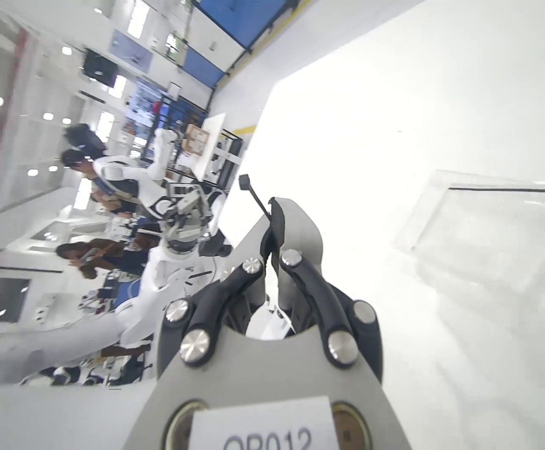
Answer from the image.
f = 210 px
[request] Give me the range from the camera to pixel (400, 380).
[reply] approximately 20.2 cm
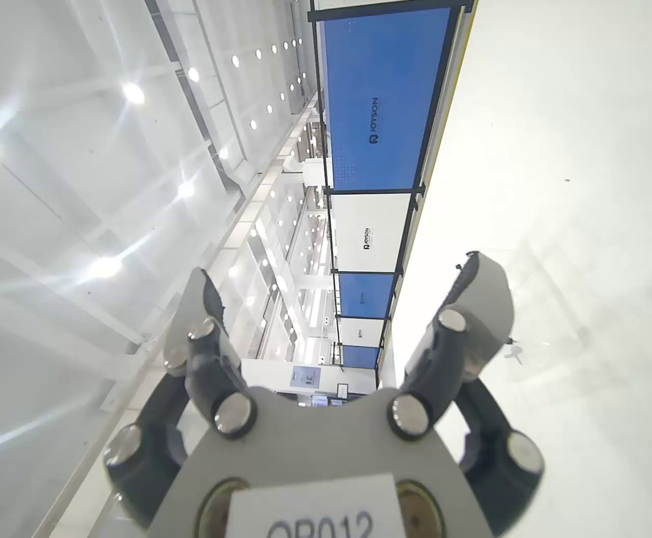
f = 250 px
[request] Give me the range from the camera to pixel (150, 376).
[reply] approximately 325.0 cm
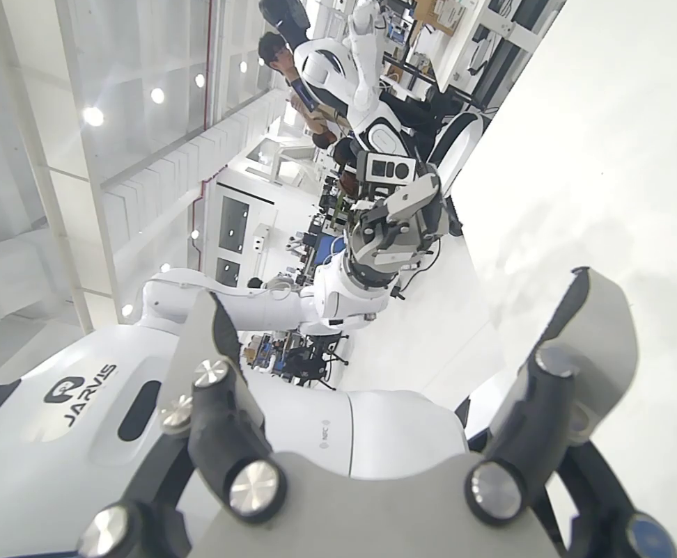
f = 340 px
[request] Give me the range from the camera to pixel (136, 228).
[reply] approximately 451.5 cm
